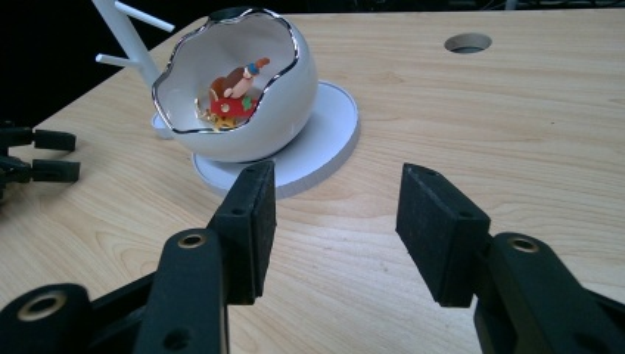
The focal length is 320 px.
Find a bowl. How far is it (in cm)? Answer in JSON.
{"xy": [248, 42], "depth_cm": 29.0}
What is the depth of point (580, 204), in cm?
20.6
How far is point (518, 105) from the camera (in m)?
0.281
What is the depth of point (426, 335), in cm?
17.5
